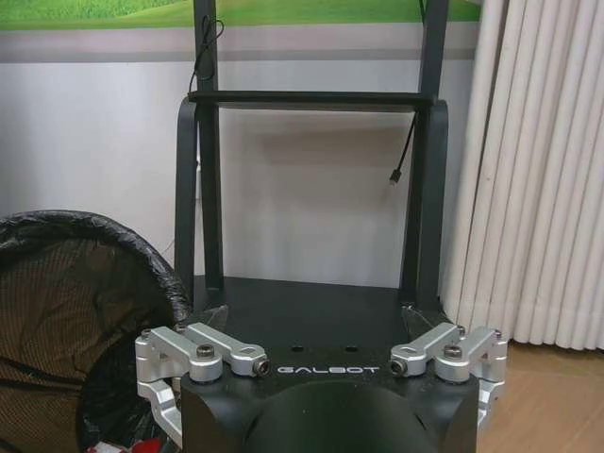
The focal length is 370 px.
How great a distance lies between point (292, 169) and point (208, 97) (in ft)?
1.173

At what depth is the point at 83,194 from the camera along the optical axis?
3.806ft

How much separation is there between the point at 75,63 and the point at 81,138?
8.25 inches

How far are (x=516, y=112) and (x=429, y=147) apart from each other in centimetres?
22.5

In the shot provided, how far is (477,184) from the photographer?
83.6 centimetres

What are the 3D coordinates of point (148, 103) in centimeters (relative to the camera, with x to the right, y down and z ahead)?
(-42.6, -36.0, 104.8)

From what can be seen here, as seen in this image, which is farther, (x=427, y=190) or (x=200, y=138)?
(x=200, y=138)

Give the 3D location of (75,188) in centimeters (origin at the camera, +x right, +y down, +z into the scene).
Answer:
(-70.1, -13.0, 115.8)

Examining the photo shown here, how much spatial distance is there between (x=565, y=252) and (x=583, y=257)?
38 mm

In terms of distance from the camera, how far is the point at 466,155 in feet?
2.724

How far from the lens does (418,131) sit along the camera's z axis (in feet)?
2.815

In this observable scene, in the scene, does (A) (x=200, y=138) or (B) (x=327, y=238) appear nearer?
(A) (x=200, y=138)

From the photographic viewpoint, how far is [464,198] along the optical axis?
33.33 inches

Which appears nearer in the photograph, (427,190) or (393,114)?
(427,190)

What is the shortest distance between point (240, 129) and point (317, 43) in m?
0.302

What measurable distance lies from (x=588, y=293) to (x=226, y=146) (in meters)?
0.970

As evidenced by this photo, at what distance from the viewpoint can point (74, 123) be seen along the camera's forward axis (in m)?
1.100

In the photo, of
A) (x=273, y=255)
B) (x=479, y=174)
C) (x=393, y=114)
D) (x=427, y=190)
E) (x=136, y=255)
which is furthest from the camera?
(x=273, y=255)

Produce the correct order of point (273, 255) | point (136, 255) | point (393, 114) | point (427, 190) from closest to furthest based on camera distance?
1. point (136, 255)
2. point (427, 190)
3. point (393, 114)
4. point (273, 255)

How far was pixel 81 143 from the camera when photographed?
1114 mm

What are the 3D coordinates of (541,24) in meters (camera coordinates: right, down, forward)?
(0.485, -0.410, 0.729)

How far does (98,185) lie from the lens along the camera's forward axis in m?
1.142

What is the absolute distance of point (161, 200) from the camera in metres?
1.121
